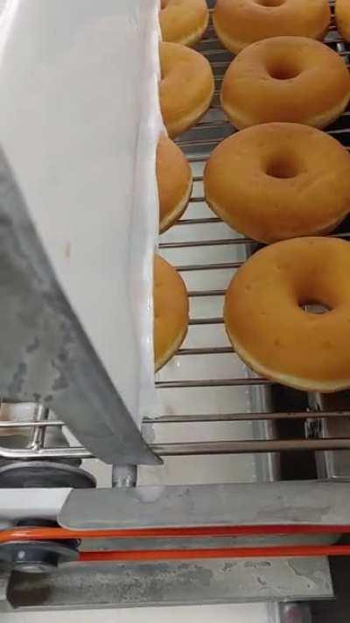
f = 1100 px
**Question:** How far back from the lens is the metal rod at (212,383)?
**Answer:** approximately 27.4 inches

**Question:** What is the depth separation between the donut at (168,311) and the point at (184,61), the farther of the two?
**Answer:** approximately 6.0 inches

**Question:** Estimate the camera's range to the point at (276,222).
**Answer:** approximately 29.7 inches

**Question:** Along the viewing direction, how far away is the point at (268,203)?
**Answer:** approximately 29.7 inches

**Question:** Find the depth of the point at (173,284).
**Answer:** approximately 28.5 inches

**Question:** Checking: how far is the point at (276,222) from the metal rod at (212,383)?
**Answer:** approximately 5.1 inches

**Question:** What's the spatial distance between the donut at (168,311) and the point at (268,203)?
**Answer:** approximately 4.4 inches

